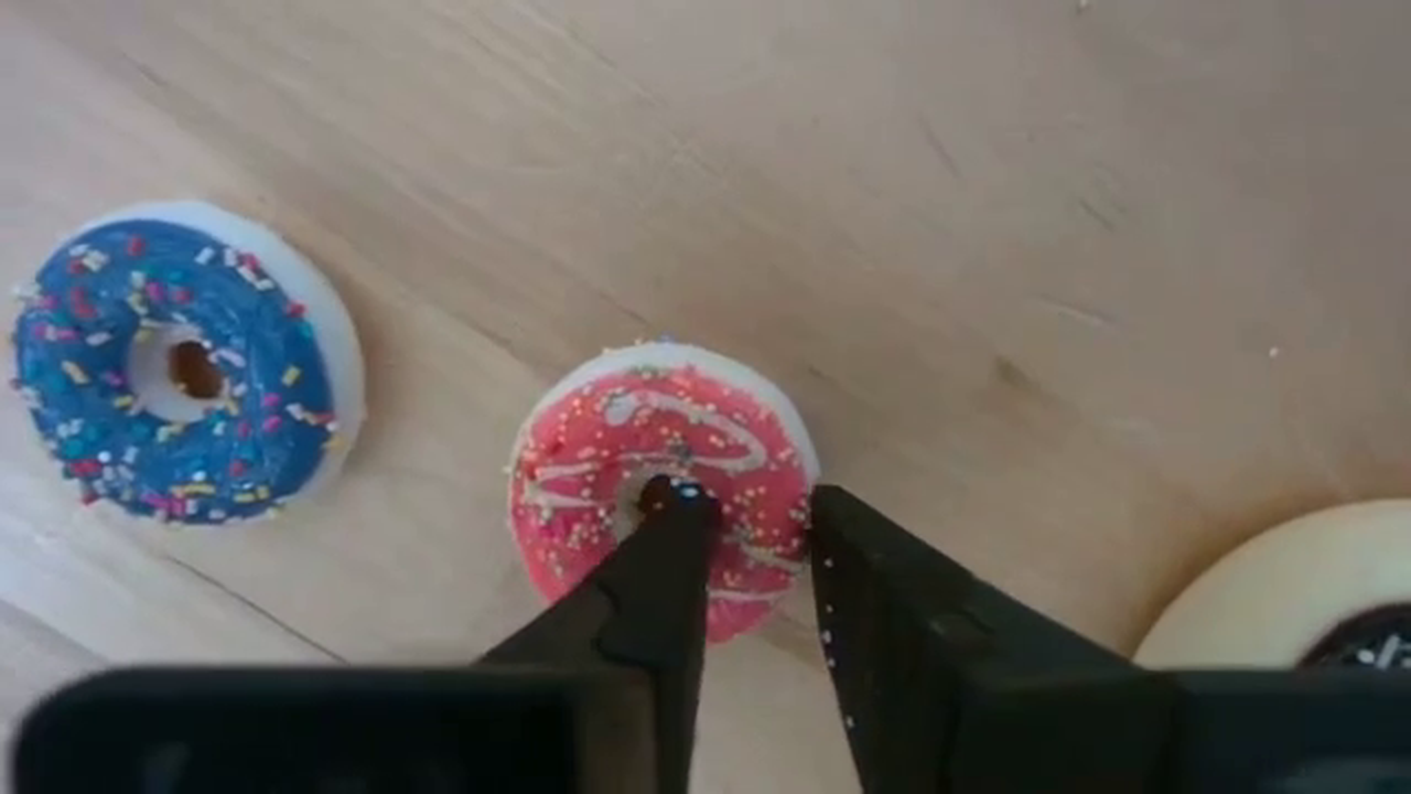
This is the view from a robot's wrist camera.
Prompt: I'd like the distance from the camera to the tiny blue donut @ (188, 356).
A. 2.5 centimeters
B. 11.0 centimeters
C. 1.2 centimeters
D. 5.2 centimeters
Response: B.

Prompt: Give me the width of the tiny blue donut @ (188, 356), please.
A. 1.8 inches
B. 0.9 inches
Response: A.

